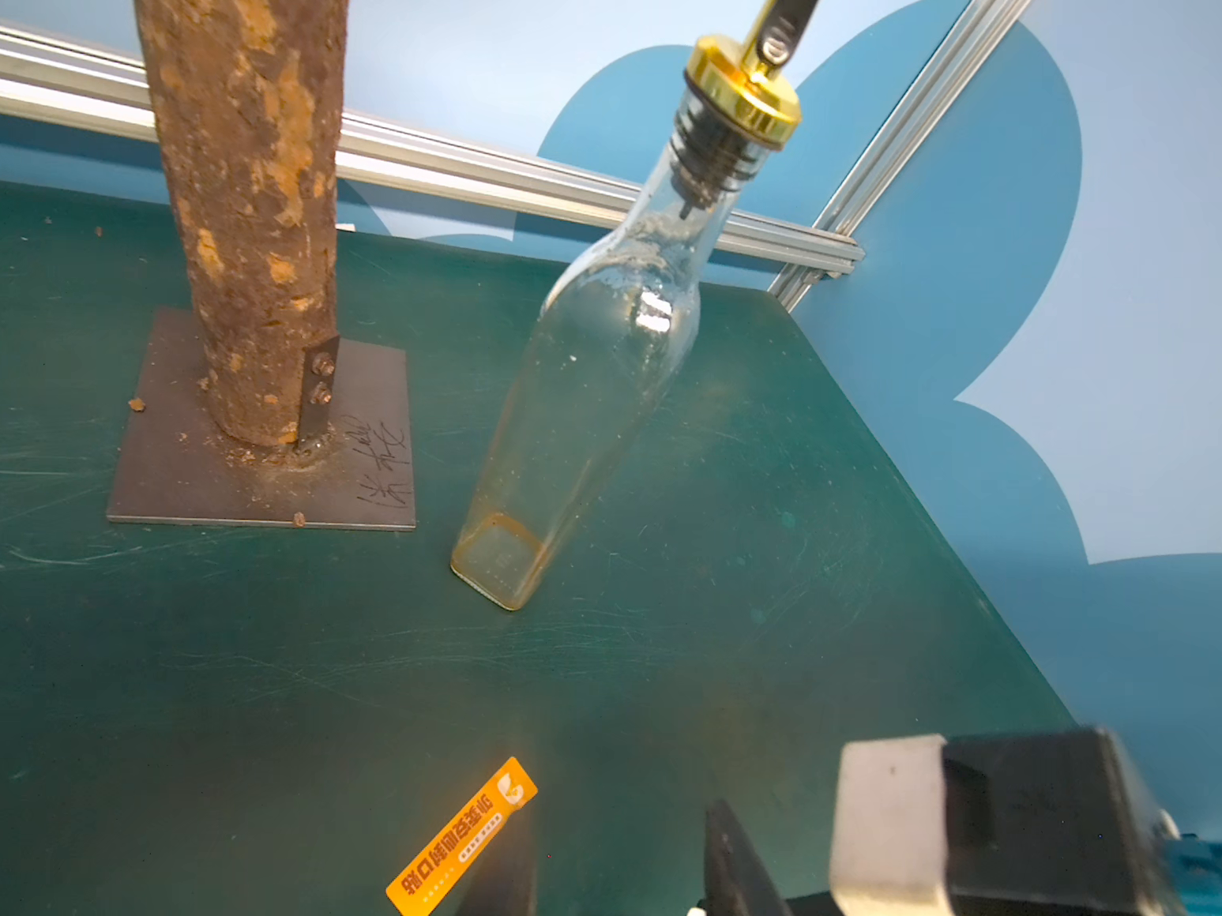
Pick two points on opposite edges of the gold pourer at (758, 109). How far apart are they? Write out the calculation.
Physical size ≈ 3.0 cm
Opposite edges: (696, 101), (801, 115)
Size in pixels = √((801 - 696)² + (115 - 101)²) = 106 px
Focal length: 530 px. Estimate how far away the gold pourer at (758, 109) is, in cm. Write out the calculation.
Distance from the camera = focal length × physical size / size in pixels = 530 × 3.0 / 106 = 15.0 cm
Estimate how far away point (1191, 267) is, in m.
0.447
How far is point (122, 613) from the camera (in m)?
0.237
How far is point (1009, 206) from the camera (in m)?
0.536
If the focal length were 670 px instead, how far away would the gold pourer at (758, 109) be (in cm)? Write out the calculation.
Distance from the camera = focal length × physical size / size in pixels = 670 × 3.0 / 106 = 19.0 cm
